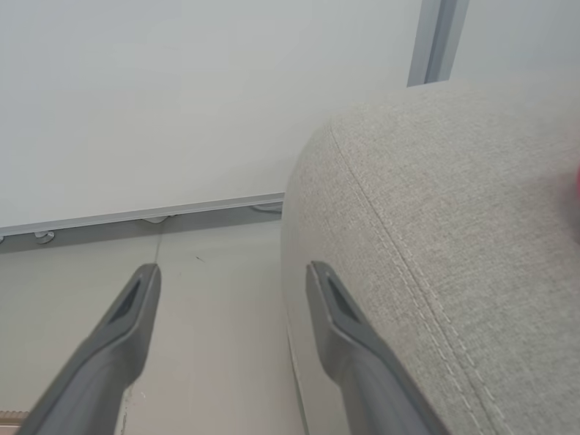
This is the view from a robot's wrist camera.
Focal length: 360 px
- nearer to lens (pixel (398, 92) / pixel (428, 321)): pixel (428, 321)
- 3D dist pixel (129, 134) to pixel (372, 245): 50.1cm
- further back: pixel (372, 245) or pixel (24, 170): pixel (24, 170)
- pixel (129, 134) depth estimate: 57.2cm
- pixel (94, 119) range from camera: 54.4cm
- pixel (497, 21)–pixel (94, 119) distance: 63.6cm
